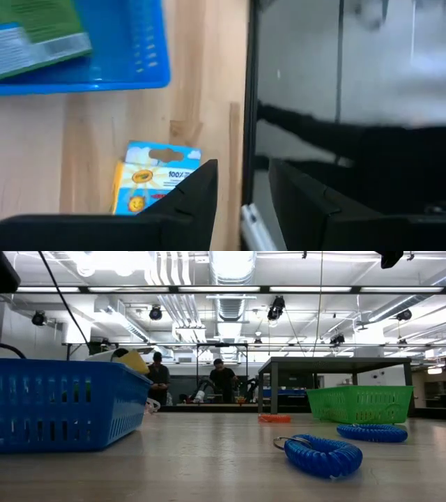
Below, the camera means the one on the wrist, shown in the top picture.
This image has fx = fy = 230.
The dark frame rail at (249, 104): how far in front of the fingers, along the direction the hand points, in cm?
18.2 cm.
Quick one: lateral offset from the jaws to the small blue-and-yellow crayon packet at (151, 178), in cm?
Left: 7.2 cm.
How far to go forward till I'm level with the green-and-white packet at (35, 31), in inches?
2.4 in.
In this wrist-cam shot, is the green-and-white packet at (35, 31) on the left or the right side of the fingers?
Left.
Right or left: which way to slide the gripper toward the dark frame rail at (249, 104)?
Right.
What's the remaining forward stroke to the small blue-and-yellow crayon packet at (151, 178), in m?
0.067 m.
